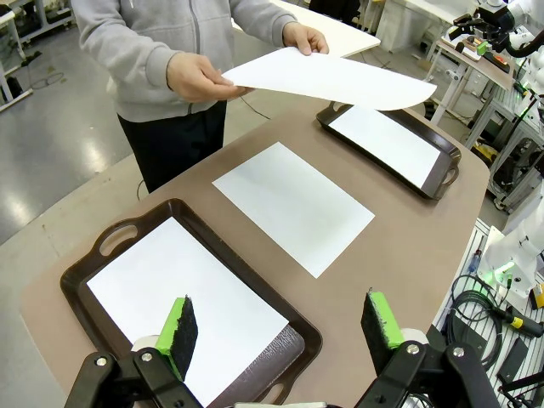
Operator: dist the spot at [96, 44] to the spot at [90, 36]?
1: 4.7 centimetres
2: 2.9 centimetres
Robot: 2
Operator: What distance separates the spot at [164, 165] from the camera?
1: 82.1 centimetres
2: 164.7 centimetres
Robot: 1
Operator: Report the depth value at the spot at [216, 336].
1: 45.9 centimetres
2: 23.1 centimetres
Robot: 1
